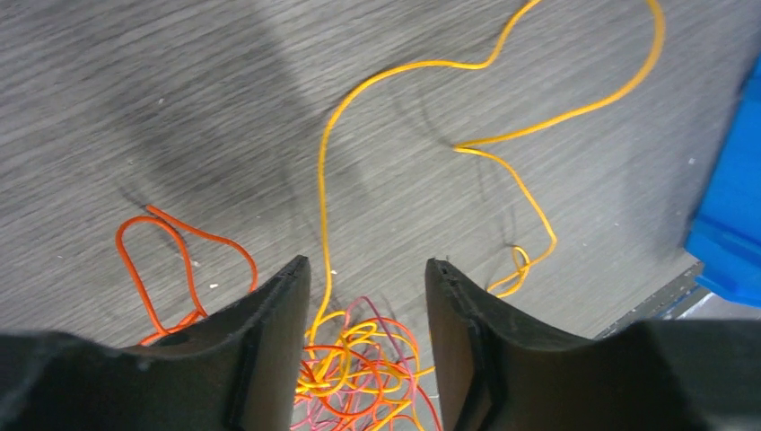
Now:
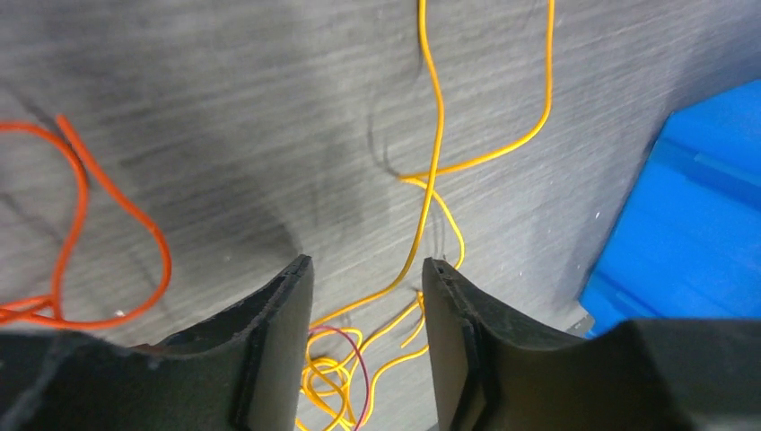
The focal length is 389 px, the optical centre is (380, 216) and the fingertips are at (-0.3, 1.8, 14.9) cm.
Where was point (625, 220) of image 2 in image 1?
[726, 161]
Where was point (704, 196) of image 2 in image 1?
out of view
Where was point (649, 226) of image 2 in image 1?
[752, 164]
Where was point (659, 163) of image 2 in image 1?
[755, 101]
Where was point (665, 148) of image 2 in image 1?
[758, 86]
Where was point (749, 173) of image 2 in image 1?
out of view
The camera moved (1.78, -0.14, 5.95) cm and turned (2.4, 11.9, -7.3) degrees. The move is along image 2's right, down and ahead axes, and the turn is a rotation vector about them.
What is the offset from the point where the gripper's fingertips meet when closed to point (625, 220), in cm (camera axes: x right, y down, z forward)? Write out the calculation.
Same point in image 1: (726, 161)
Lens distortion: small, but the parallax is too slight for a reliable depth
Depth ≈ 31.9 cm
Right of the camera ≈ 20.4 cm
Down from the camera ≈ 0.3 cm
From the fingertips = (right, down, depth) − fingertips = (20.4, 0.3, 31.9) − (-0.3, 1.8, 14.9) = (20.7, -1.5, 17.0) cm
Would the fingertips close on that exact spot? no
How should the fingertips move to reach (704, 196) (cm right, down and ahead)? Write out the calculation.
Same point in image 1: out of view, so can't triangulate
Depth ≈ 25.9 cm
Right of the camera ≈ 21.8 cm
Down from the camera ≈ -1.4 cm
From the fingertips = (right, down, depth) − fingertips = (21.8, -1.4, 25.9) − (-0.3, 1.8, 14.9) = (22.1, -3.2, 11.0) cm
Would the fingertips close on that exact spot? no
